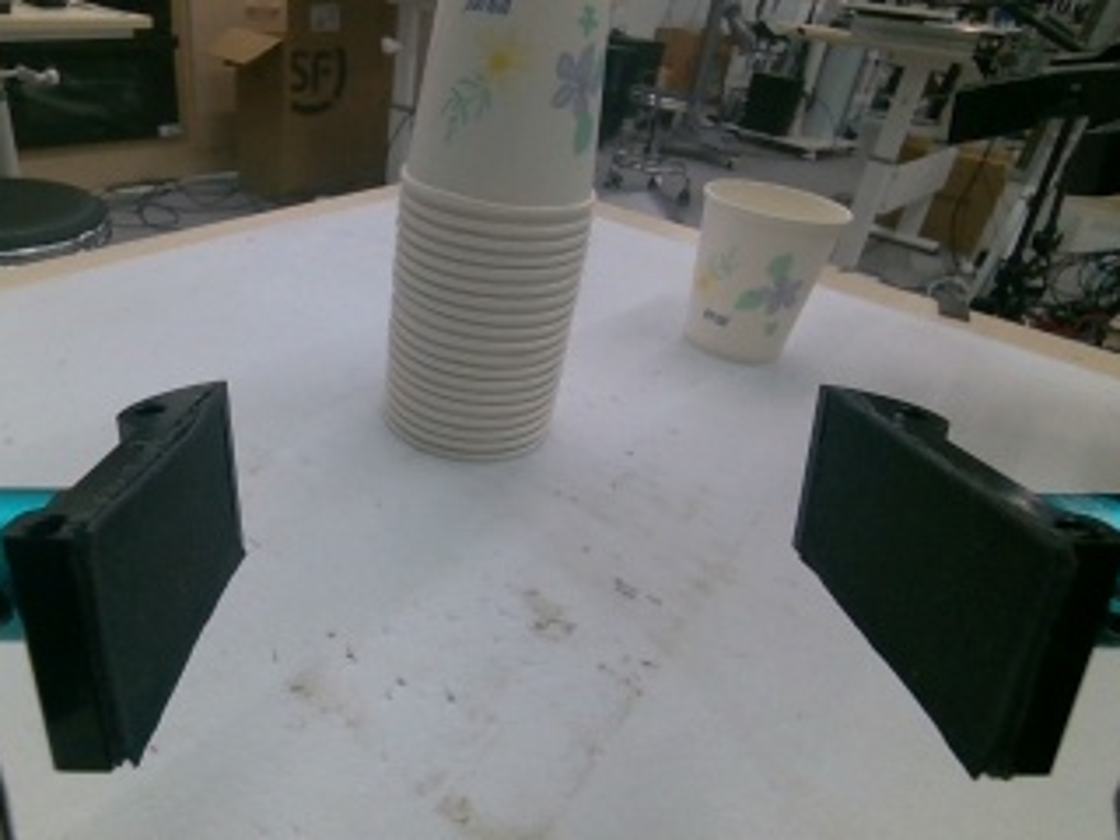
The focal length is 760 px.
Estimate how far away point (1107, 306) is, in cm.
241.5
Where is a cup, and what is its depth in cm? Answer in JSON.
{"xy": [764, 271], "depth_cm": 37.4}
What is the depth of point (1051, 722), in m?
0.069
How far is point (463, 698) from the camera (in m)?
0.205
